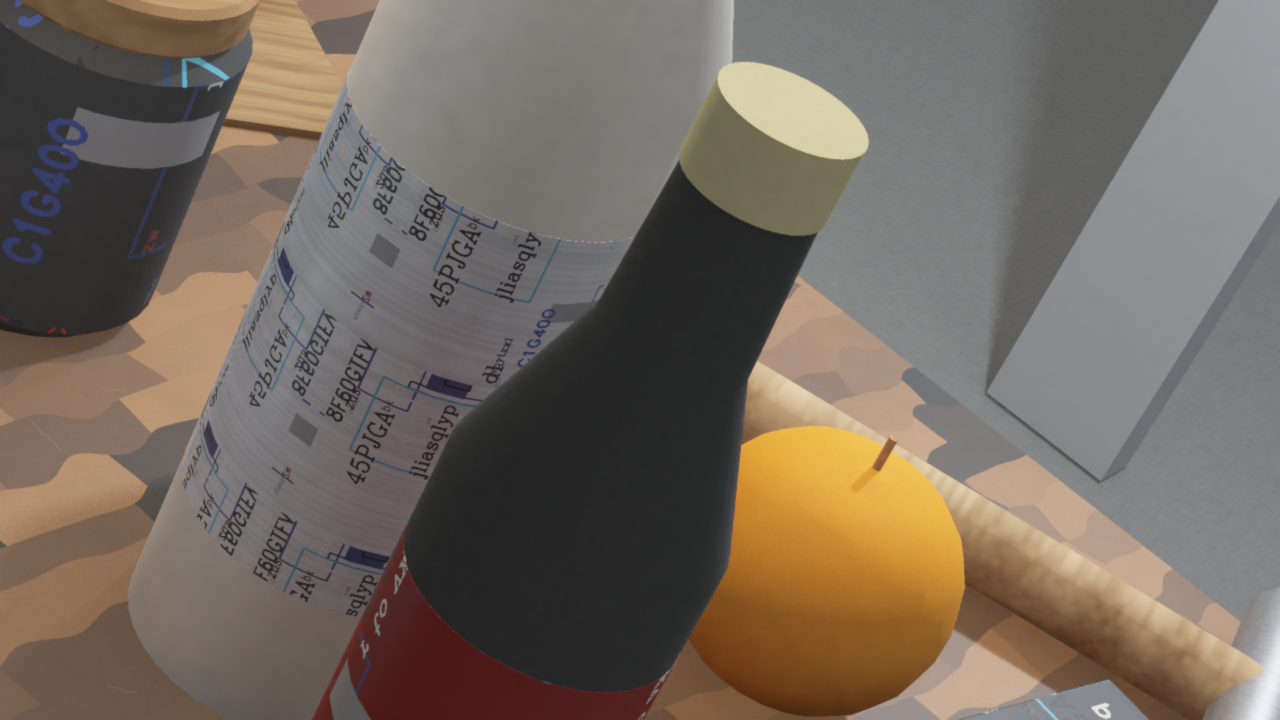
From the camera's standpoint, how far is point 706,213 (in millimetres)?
542

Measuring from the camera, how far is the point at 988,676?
862mm

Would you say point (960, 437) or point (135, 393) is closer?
point (135, 393)

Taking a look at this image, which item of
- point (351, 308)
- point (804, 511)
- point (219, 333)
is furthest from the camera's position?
point (219, 333)

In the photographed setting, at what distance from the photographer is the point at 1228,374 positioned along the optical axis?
8.472 feet

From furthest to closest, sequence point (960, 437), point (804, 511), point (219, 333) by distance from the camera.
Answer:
point (960, 437)
point (219, 333)
point (804, 511)

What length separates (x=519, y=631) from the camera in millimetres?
570

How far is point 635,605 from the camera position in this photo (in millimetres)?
568

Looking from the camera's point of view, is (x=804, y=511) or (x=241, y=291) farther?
(x=241, y=291)

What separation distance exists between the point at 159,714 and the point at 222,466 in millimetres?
61

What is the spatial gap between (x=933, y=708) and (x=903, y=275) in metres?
1.653

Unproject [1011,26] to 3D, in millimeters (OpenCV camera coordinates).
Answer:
(372, -334, 3026)

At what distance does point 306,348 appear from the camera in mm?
666

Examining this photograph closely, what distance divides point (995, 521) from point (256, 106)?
0.264 metres

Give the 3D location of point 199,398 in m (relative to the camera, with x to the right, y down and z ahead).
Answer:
(-0.118, 0.010, 0.810)

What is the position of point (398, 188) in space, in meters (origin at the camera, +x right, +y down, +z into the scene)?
(-0.051, -0.036, 0.642)

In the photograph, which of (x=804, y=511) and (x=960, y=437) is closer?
(x=804, y=511)

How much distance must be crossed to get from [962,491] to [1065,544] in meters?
0.068

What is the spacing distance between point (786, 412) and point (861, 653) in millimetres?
136

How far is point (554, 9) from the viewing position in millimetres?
618

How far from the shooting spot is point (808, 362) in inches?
38.07

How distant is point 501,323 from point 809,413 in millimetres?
252

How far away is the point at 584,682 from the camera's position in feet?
1.892
